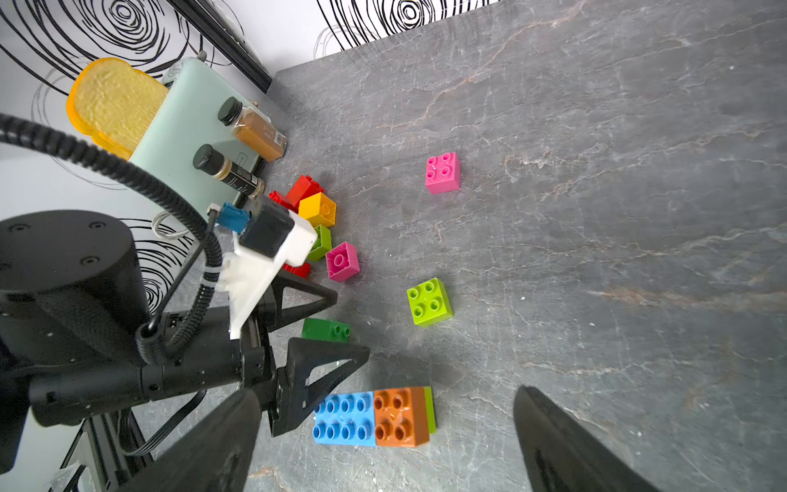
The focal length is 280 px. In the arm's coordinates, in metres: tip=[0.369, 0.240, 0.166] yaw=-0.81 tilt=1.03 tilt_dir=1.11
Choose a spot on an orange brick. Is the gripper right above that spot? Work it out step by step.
Orange brick: at (400, 405)
Where the gripper would land: (487, 399)
Error right in the picture ≈ -0.051 m
Error up in the picture ≈ -0.004 m
Picture right, in the arm's axes = (cos(yaw), sin(yaw)) = (cos(-0.81), sin(-0.81)) = (0.689, -0.724)
Picture up, in the arm's axes = (-sin(yaw), cos(yaw)) = (0.724, 0.689)
Move = error right · picture right + error up · picture up = -0.051 · (0.689, -0.724) + (-0.004) · (0.724, 0.689) = (-0.038, 0.034) m
New position = tip + move = (0.369, 0.240) + (-0.038, 0.034) = (0.331, 0.274) m
Distance to move = √((-0.038)² + 0.034²) = 0.051 m
Lined up (within 0.02 m)? 0.051 ≥ 0.02, so no
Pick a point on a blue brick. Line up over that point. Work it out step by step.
Blue brick: at (345, 412)
Where the gripper would land: (487, 399)
Error right in the picture ≈ -0.100 m
Error up in the picture ≈ -0.010 m
Picture right, in the arm's axes = (cos(yaw), sin(yaw)) = (cos(-0.81), sin(-0.81)) = (0.689, -0.724)
Picture up, in the arm's axes = (-sin(yaw), cos(yaw)) = (0.724, 0.689)
Move = error right · picture right + error up · picture up = -0.100 · (0.689, -0.724) + (-0.010) · (0.724, 0.689) = (-0.076, 0.066) m
New position = tip + move = (0.369, 0.240) + (-0.076, 0.066) = (0.293, 0.306) m
Distance to move = √((-0.076)² + 0.066²) = 0.101 m
Already lined up (within 0.02 m)? 0.101 ≥ 0.02, so no
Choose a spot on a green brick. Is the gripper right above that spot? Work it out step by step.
Green brick: at (430, 306)
Where the gripper would land: (487, 399)
Error right in the picture ≈ -0.032 m
Error up in the picture ≈ 0.066 m
Picture right, in the arm's axes = (cos(yaw), sin(yaw)) = (cos(-0.81), sin(-0.81)) = (0.689, -0.724)
Picture up, in the arm's axes = (-sin(yaw), cos(yaw)) = (0.724, 0.689)
Move = error right · picture right + error up · picture up = -0.032 · (0.689, -0.724) + 0.066 · (0.724, 0.689) = (0.026, 0.069) m
New position = tip + move = (0.369, 0.240) + (0.026, 0.069) = (0.395, 0.309) m
Distance to move = √(0.026² + 0.069²) = 0.074 m
Lined up (within 0.02 m)? 0.074 ≥ 0.02, so no
